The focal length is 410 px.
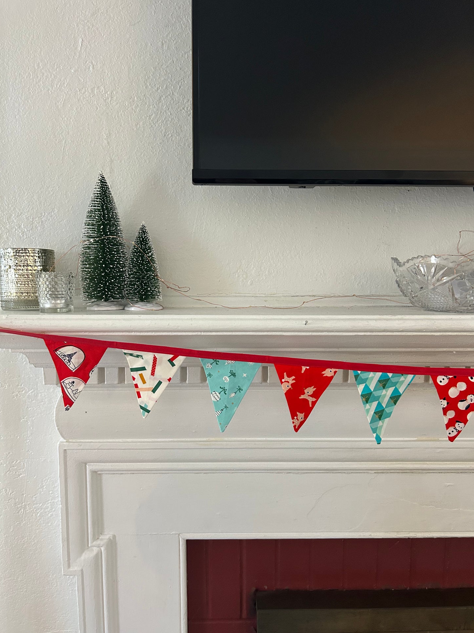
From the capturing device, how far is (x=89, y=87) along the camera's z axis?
851mm

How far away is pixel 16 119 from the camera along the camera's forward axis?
0.85 metres

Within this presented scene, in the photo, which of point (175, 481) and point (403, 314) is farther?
point (175, 481)

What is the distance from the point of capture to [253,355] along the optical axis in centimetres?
71

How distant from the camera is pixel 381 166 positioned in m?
0.80

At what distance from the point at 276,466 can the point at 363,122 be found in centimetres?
73

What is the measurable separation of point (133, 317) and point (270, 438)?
40 cm

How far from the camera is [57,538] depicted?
0.95 metres

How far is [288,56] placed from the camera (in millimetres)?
765

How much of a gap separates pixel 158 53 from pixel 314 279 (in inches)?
22.6

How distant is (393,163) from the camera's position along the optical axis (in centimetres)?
80

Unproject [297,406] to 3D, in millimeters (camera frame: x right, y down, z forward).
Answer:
(107, 160, 719)

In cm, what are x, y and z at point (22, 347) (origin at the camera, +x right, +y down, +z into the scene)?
(-41, 6, 77)

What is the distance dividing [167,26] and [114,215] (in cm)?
42

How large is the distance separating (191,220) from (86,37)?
0.43 m

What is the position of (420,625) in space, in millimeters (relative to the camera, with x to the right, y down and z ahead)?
(435, 733, 965)

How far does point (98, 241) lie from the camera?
0.78 m

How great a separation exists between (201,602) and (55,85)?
1.21 metres

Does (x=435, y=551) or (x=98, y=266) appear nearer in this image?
(x=98, y=266)

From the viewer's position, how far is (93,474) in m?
0.88
